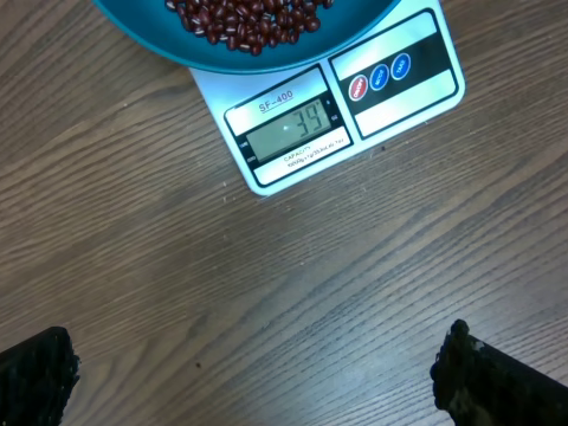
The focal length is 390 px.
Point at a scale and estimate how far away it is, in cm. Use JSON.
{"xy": [302, 116], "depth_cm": 24.7}
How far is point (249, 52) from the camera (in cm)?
20.8
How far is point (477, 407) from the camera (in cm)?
8.3
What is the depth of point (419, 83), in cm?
24.2
